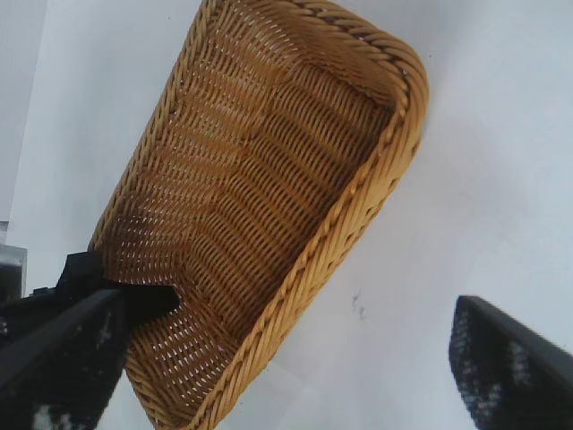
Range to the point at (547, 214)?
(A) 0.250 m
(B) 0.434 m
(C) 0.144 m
(A)
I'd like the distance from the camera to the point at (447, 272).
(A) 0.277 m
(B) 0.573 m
(A)
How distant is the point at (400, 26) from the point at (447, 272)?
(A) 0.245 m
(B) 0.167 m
(B)
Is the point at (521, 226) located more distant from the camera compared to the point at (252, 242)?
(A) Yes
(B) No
(B)
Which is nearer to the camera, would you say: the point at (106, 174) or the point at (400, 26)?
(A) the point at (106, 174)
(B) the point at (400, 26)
(B)
